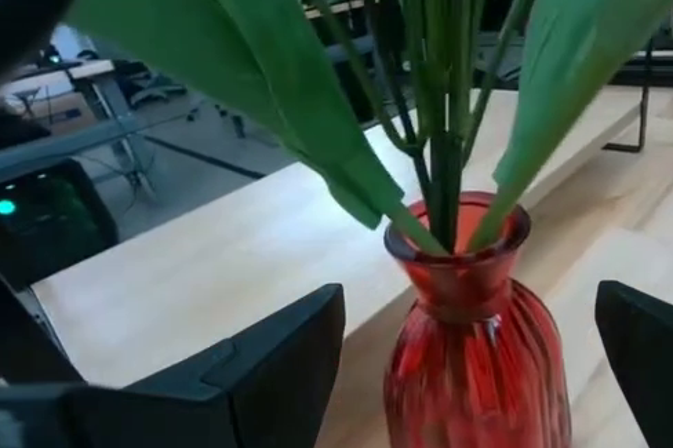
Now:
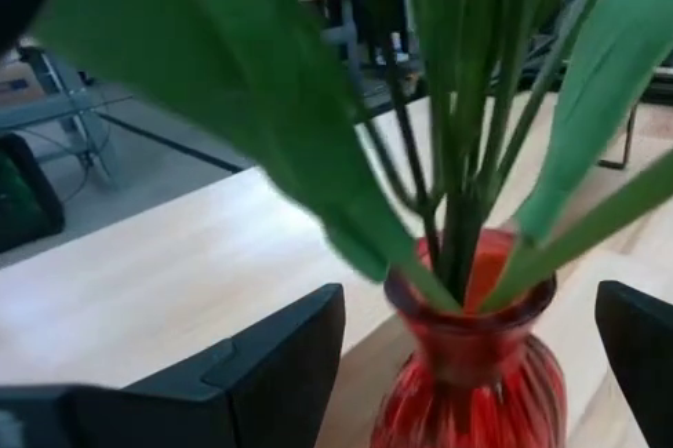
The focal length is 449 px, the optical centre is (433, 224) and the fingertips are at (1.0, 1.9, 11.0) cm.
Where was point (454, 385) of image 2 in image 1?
[449, 323]
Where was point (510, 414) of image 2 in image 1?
[501, 348]
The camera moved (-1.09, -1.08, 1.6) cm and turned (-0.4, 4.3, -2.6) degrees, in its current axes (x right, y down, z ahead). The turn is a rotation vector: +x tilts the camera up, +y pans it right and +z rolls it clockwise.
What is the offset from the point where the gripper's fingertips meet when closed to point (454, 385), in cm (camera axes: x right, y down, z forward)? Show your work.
Same point in image 1: (449, 323)
Lens distortion: small
With the camera's turn undone = (449, 323) rotated by (0.4, -4.3, 2.6) degrees = (411, 320)
Parallax in y = 320 - 385 = -65 px
Pixels from centre = 320 - 224 = 96 px
Depth = (focal length * move down - pixels from centre * move ahead) / parallax = (449 * (-1.08) - 96 * 1.6) / (-65) = (-484.92 - 153.6) / (-65) = -638.52 / (-65) = 9.8 cm
Right of the camera = (x - centre x) * depth / focal length = (454 - 433) * 9.8 / 449 = 0.5 cm
Down from the camera = (y - centre y) * depth / focal length = (385 - 224) * 9.8 / 449 = 3.5 cm
Offset = (right, down, depth) - fingertips = (0.5, 3.5, 9.8) - (1.0, 1.9, 11.0) = (-0.5, 1.6, -1.2) cm
Between the fingers? maybe
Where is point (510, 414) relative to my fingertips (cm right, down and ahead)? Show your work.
Same point in image 1: (501, 348)
Lens distortion: small
With the camera's turn undone = (501, 348) rotated by (0.4, -4.3, 2.6) degrees = (461, 346)
Parallax in y = 346 - 414 = -68 px
Pixels from centre = 346 - 224 = 122 px
Depth = (focal length * move down - pixels from centre * move ahead) / parallax = (449 * (-1.08) - 122 * 1.6) / (-68) = (-484.92 - 195.2) / (-68) = -680.12 / (-68) = 10.0 cm
Right of the camera = (x - centre x) * depth / focal length = (510 - 433) * 10.0 / 449 = 1.7 cm
Down from the camera = (y - centre y) * depth / focal length = (414 - 224) * 10.0 / 449 = 4.2 cm
Offset = (right, down, depth) - fingertips = (1.7, 4.2, 10.0) - (1.0, 1.9, 11.0) = (0.7, 2.3, -1.0) cm
Between the fingers? no
